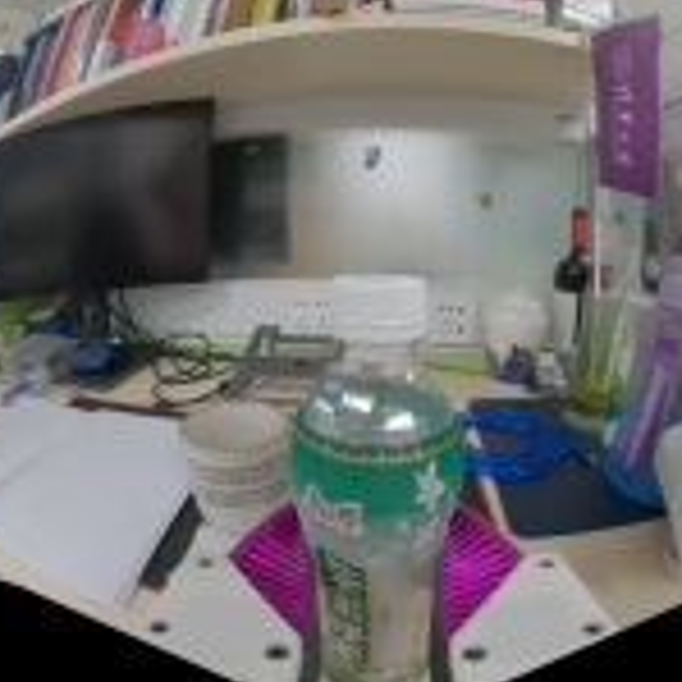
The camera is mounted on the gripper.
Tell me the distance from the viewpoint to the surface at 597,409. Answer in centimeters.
42.0 centimetres
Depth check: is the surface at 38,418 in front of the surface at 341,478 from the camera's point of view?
no
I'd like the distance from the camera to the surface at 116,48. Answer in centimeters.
46.8 centimetres
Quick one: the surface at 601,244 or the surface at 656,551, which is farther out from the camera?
the surface at 601,244
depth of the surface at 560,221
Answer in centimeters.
60.4 centimetres
